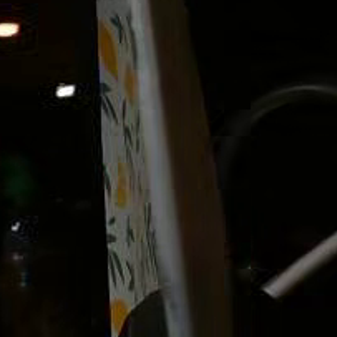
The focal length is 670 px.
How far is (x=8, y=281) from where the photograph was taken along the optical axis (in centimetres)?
51.6

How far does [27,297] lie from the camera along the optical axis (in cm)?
51.3

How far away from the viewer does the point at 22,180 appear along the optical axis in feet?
1.865

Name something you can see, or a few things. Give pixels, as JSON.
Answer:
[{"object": "plate", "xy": [140, 150]}]

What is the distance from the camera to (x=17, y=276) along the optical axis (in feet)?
1.691
